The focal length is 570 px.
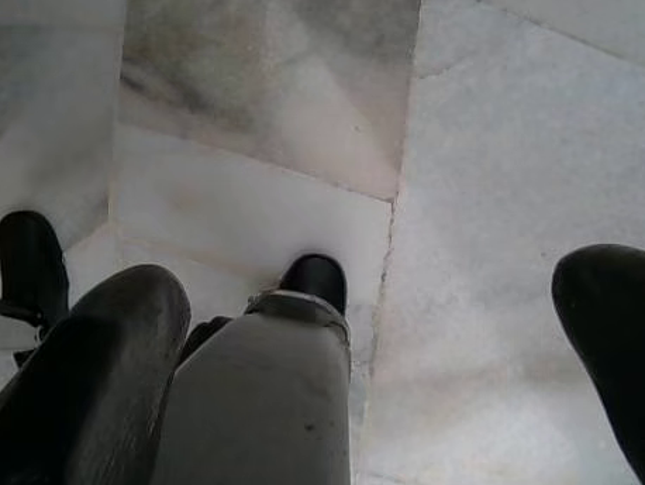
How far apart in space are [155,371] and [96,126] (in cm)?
57.1

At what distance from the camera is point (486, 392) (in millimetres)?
613

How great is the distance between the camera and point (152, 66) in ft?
1.92

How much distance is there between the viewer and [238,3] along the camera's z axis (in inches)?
22.83

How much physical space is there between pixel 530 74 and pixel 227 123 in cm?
31.0

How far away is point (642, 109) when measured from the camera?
0.59 m

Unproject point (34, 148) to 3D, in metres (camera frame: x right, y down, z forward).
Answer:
(-0.311, -0.101, 0.592)

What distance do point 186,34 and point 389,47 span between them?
0.686ft

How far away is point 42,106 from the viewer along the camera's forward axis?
0.59 m

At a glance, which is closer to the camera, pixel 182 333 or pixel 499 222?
pixel 182 333

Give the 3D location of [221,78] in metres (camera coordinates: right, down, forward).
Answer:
(-0.105, -0.170, 0.586)

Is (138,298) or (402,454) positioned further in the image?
(402,454)

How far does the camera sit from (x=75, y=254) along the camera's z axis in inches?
23.75

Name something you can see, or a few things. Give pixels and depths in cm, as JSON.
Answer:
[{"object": "pale marble floor", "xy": [255, 76], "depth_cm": 58.6}]

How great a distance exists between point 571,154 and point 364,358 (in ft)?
0.98

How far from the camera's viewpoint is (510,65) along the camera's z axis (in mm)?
584

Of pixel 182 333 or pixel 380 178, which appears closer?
pixel 182 333

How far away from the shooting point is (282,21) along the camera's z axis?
0.58 meters
